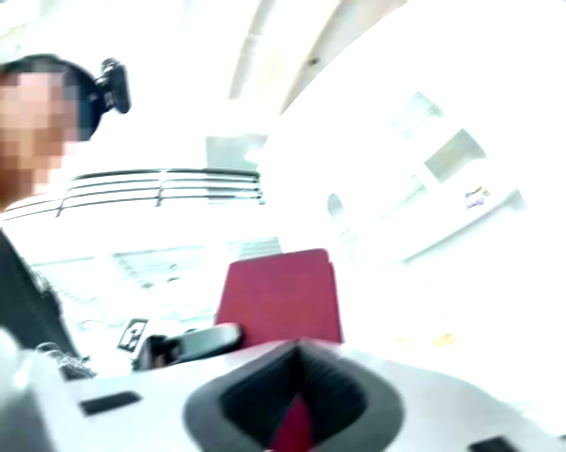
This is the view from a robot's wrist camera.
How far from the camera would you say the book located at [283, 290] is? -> 210 mm
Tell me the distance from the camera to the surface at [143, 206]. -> 2188 mm
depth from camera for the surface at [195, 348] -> 165 mm
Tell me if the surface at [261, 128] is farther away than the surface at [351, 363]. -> yep
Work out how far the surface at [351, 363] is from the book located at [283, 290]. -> 149 mm
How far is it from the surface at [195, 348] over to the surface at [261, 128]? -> 4607 mm
